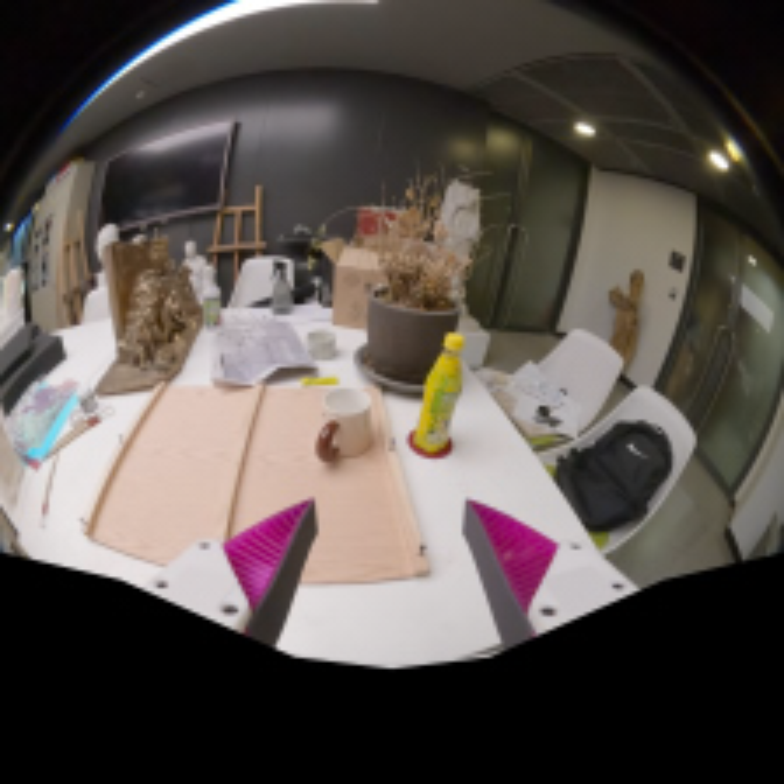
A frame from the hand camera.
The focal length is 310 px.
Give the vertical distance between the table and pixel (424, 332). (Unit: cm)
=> about 16.0 cm
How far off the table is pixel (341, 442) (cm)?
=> about 3.7 cm
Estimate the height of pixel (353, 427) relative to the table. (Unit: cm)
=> about 6.9 cm
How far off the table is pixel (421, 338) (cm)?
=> about 14.4 cm
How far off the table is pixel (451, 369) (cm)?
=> about 18.1 cm
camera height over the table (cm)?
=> about 40.1 cm
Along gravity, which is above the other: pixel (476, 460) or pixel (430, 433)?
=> pixel (430, 433)
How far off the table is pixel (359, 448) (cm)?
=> about 1.9 cm
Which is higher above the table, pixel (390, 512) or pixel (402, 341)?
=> pixel (402, 341)
